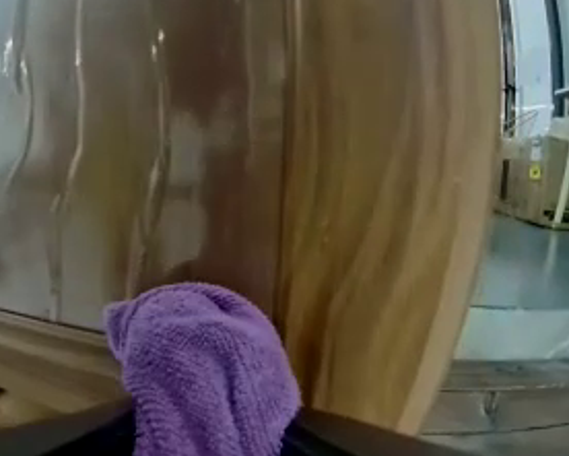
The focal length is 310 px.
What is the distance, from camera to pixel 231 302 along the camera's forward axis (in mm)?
99

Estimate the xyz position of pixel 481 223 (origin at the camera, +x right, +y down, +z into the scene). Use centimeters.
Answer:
(6.0, -0.2, 9.2)

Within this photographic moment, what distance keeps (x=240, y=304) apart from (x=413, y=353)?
0.201 ft

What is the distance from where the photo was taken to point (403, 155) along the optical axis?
8.9 centimetres

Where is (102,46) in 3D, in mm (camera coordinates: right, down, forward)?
(-61, -67, 90)

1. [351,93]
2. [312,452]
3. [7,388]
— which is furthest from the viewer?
[7,388]

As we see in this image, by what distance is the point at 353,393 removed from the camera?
0.106 m

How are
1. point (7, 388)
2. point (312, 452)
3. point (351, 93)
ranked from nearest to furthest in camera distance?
1. point (312, 452)
2. point (351, 93)
3. point (7, 388)

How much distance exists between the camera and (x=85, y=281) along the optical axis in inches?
4.28

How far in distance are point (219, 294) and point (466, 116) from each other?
0.092 m

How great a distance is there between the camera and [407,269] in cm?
9.6

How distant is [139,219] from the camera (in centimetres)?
10.3

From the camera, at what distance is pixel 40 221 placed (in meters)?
0.104

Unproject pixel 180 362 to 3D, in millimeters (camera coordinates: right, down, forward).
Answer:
(-26, 35, 72)

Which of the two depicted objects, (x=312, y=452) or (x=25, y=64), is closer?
(x=312, y=452)

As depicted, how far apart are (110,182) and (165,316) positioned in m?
0.054

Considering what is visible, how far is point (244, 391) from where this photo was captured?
0.225ft

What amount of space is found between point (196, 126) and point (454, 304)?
0.100 m

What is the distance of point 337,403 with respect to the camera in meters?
0.108

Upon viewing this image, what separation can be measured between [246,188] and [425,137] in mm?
55

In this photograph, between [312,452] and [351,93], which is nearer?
[312,452]

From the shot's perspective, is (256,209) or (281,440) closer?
(281,440)

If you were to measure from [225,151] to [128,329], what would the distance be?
0.067 m
